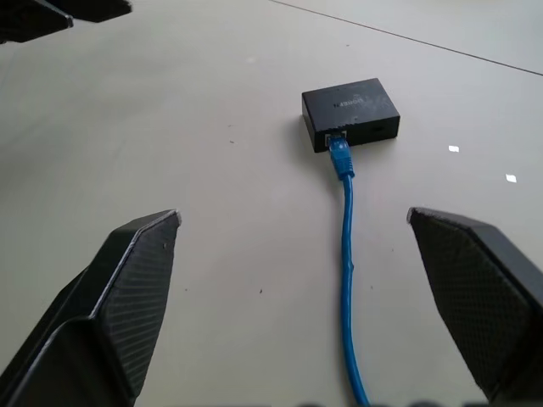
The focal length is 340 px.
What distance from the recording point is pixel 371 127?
0.701ft

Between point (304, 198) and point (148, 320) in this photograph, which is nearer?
point (148, 320)

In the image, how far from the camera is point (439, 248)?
0.085 m

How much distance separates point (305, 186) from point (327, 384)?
112 millimetres

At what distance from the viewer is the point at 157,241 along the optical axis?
0.269 feet

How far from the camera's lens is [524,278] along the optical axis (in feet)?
0.199

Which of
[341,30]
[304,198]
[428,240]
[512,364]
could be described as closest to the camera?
[512,364]

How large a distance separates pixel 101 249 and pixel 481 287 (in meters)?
0.080

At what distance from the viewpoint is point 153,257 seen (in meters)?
0.079

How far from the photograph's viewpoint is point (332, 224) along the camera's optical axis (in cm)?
18.8

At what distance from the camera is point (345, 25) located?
327 millimetres

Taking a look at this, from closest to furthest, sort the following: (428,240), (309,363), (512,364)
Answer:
1. (512,364)
2. (428,240)
3. (309,363)

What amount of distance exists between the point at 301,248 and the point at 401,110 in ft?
0.430

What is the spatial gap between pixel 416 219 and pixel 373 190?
102mm

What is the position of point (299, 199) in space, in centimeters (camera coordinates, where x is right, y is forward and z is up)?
(2.0, 20.4, 0.2)

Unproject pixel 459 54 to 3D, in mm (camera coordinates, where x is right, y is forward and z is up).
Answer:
(154, 266, 120)

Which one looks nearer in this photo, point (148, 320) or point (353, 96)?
point (148, 320)

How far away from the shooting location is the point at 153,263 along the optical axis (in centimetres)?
7.9

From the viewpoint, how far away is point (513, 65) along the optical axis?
24.6 cm

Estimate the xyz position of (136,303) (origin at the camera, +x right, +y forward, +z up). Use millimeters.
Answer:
(-27, 69, -21)

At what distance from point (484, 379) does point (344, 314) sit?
0.085m

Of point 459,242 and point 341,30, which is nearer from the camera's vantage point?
point 459,242
